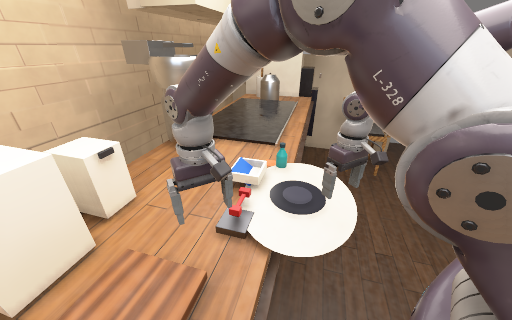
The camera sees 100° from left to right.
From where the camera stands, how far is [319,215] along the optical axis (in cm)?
72.8

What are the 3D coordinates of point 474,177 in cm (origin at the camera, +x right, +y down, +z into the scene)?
(12.0, 1.0, 11.9)

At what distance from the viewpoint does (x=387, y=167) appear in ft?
9.526

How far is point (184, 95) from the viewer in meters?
0.306

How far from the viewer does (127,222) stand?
72.8cm

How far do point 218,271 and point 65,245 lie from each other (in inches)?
15.49

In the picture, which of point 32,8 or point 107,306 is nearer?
point 107,306

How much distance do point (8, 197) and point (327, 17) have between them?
2.086ft

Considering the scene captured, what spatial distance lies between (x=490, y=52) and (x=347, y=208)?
70.8 centimetres

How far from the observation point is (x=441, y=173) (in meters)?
0.128

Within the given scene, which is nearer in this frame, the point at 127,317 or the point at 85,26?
the point at 127,317

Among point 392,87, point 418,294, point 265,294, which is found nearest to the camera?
point 392,87

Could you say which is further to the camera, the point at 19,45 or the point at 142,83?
the point at 142,83

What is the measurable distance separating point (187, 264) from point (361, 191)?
2288mm

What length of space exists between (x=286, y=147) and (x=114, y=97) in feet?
3.952

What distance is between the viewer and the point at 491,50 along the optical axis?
0.119 m

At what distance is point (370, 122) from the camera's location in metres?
0.471

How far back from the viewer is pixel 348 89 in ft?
9.700

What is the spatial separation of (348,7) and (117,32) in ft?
5.812

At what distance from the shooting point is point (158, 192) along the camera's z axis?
877 mm

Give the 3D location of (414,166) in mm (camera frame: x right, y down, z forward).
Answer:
(104, 4, 141)

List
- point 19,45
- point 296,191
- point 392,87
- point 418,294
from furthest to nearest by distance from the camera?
point 418,294
point 19,45
point 296,191
point 392,87

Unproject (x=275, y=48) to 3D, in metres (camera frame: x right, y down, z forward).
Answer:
(0.018, -0.101, 0.196)
